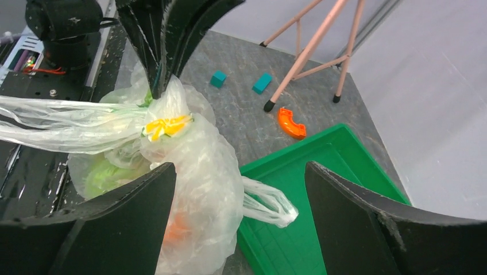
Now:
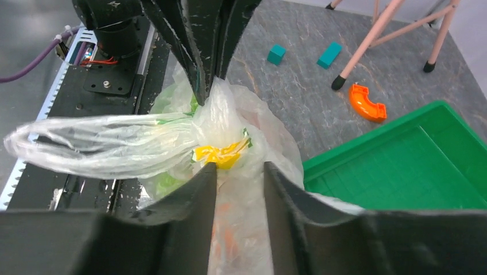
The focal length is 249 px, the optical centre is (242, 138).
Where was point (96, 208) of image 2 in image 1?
[36, 214]
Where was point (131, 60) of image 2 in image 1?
[80, 72]
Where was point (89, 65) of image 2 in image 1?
[32, 72]
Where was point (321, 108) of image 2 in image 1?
[255, 126]
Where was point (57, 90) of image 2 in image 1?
out of view
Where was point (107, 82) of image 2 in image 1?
[53, 91]
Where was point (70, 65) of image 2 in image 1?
[10, 71]
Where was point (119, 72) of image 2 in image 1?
[67, 82]
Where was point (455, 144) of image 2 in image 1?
[354, 156]
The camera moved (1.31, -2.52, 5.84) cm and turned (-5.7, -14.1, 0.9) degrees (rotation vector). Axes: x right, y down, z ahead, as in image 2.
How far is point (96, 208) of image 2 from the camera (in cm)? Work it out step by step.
Match in image 1: (36, 214)
Lens distortion: small
Without the rotation = (36, 214) rotated by (5.7, 14.1, -0.9) degrees = (127, 181)
Disparity in x = 127 − 96 = 31 px
Pixels from centre = 127 − 242 = -115 px
Depth = (focal length × move right − pixels from centre × move ahead) ÷ disparity = (249 × 1.31 − (-115) × 5.84) ÷ 31 = (326.19 − (-671.6)) ÷ 31 = 997.79 ÷ 31 = 32.2 cm
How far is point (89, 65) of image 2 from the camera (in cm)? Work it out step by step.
Match in image 1: (32, 72)
Lens distortion: small
Without the rotation = (32, 72) rotated by (5.7, 14.1, -0.9) degrees = (115, 59)
Disparity in x = 115 − 89 = 26 px
Pixels from centre = 115 − 242 = -127 px
Depth = (focal length × move right − pixels from centre × move ahead) ÷ disparity = (249 × 1.31 − (-127) × 5.84) ÷ 26 = (326.19 − (-741.68)) ÷ 26 = 1067.87 ÷ 26 = 41.1 cm
